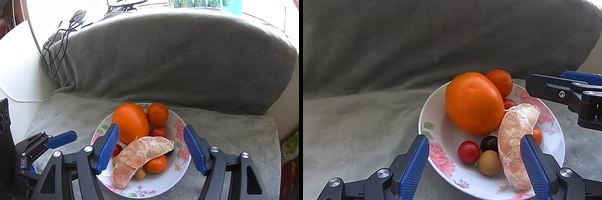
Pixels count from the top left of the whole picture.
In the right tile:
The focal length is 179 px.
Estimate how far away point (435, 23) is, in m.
0.234
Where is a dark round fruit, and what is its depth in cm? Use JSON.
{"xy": [489, 144], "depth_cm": 19.6}
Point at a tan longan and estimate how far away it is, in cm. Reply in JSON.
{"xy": [489, 163], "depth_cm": 17.4}
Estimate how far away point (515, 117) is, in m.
0.193
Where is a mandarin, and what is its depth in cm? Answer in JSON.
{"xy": [500, 81], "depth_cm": 23.2}
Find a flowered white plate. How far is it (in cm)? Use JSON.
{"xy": [431, 107], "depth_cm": 20.9}
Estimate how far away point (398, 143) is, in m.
0.188
